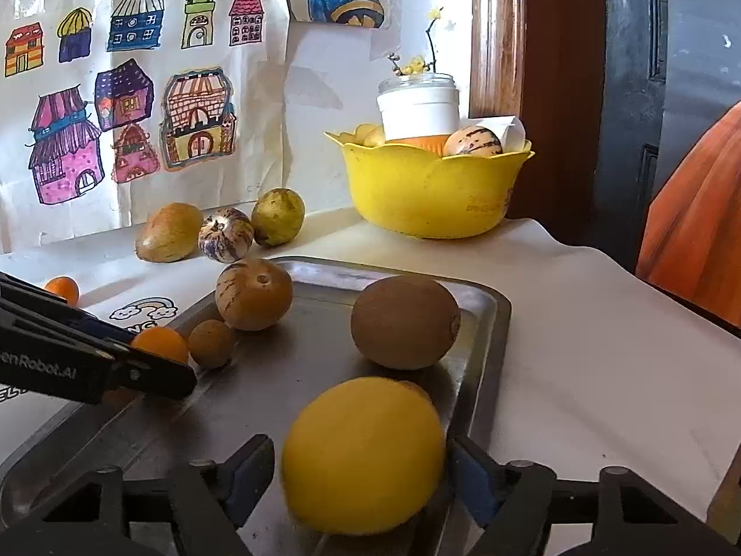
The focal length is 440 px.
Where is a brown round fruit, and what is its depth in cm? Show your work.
Position in the image: (406, 317)
Endpoints: (350, 322), (460, 322)
Size in pixels = 460 − 350 = 110 px
Actual size ≈ 6.1 cm
Distance from the camera = focal length × actual size ÷ size in pixels = 440 × 6.1 ÷ 110 = 24.4 cm
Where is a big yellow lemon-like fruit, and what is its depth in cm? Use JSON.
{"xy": [363, 454], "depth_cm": 11.6}
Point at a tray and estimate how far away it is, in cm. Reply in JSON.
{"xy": [279, 368], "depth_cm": 25.3}
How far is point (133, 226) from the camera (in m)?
0.39
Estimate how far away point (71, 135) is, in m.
0.32
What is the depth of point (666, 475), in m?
0.17
